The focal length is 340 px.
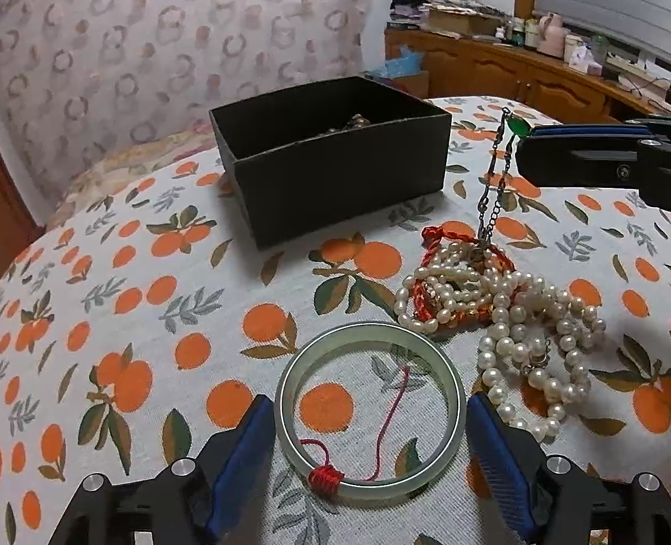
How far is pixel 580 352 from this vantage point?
117 millimetres

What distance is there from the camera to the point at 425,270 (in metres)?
0.153

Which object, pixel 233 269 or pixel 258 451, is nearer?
pixel 258 451

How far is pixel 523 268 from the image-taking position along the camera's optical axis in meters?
0.163

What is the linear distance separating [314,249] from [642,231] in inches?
9.86

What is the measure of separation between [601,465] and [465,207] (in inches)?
6.60

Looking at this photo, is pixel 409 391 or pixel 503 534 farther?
pixel 409 391

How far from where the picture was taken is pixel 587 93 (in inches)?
35.08

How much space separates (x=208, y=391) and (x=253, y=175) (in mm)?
100

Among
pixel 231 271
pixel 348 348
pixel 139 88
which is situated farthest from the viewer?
pixel 139 88

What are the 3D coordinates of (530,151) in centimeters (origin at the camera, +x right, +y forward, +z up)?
(6.4, 9.6, 4.4)

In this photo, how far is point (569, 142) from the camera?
8.5 centimetres

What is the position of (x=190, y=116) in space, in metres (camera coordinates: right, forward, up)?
(-0.871, 1.731, 0.942)

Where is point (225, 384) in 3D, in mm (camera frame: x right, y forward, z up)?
(-48, 132, -46)

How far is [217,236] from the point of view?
0.204 m

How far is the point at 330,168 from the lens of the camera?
0.171 meters

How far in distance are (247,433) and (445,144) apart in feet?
0.613

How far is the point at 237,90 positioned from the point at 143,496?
6.969 ft

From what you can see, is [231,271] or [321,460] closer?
[321,460]

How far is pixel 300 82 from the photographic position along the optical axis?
1874 millimetres

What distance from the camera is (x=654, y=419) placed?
90 mm

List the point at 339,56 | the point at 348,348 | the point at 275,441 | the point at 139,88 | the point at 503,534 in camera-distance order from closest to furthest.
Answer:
the point at 503,534 < the point at 275,441 < the point at 348,348 < the point at 139,88 < the point at 339,56

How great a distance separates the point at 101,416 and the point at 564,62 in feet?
5.969
